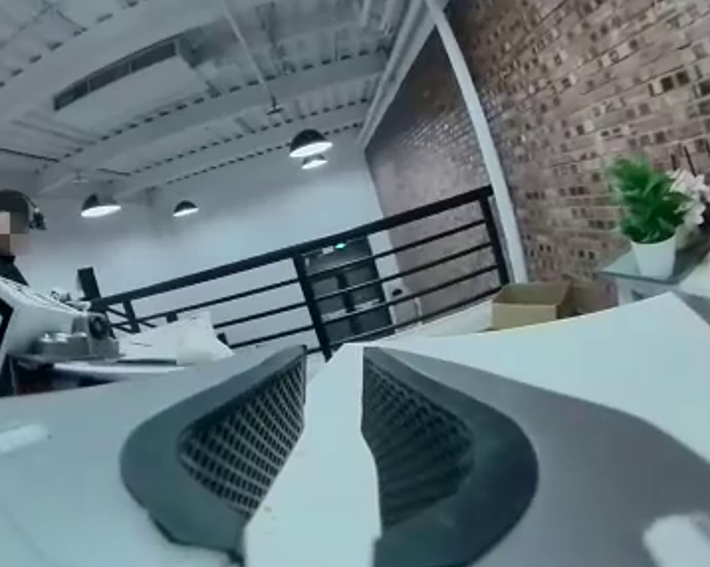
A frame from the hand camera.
3D distance between the spot at pixel 445,108 and the spot at pixel 223,254: 411 centimetres.
range to the spot at pixel 346,6: 198 centimetres.
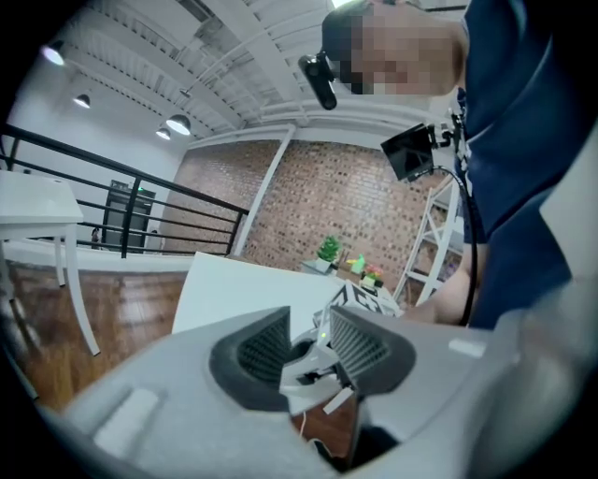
3D distance between the spot at pixel 371,243 and the spot at pixel 294,137: 206 centimetres.
range to the spot at pixel 294,137: 208 centimetres.
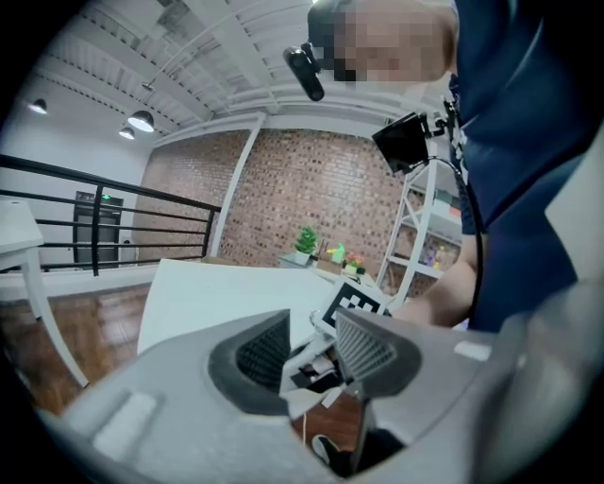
3D distance between the spot at pixel 251,290 and the spot at pixel 378,193: 157 centimetres.
range to the spot at pixel 421,229: 82 centimetres.
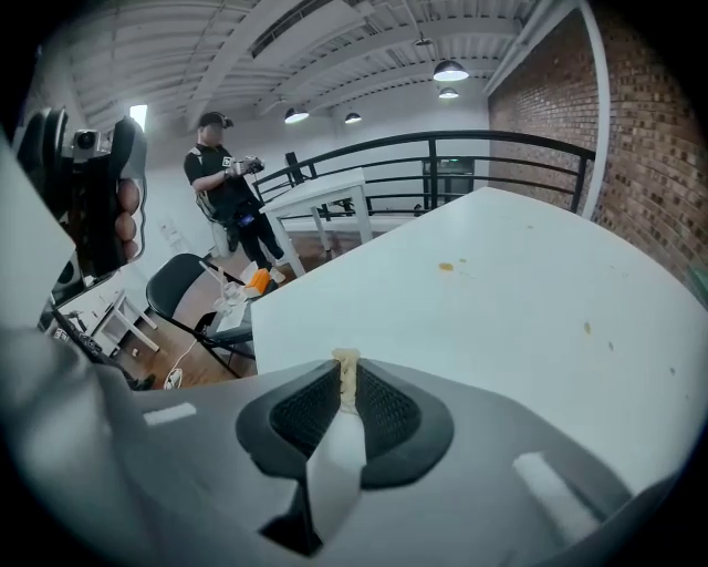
3D distance between the spot at pixel 426,367 and the spot at pixel 397,250: 15 centimetres.
range to the spot at pixel 366,157: 507 centimetres.
